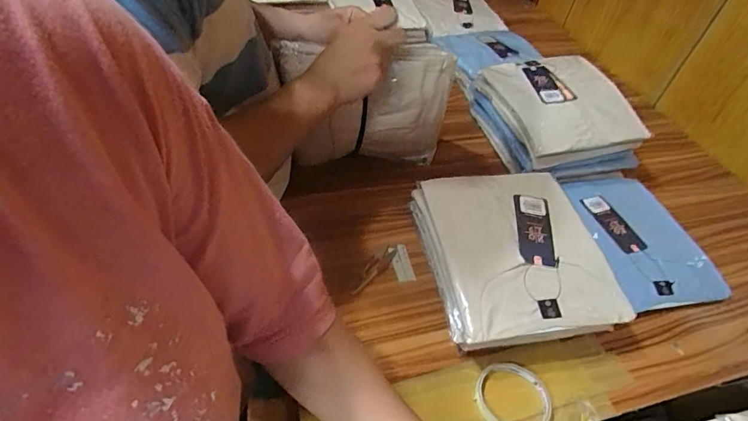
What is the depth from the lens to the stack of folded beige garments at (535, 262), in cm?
60.4
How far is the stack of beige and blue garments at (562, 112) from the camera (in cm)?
80.6
